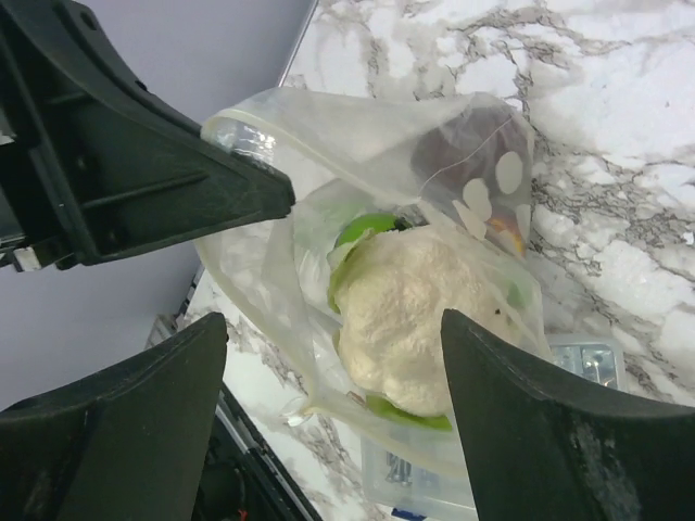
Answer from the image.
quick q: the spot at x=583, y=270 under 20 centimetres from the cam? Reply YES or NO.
NO
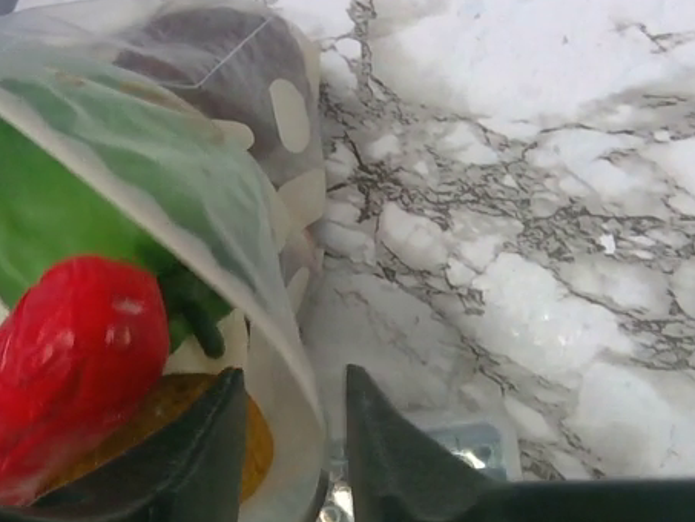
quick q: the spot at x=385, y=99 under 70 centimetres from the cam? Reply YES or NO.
YES
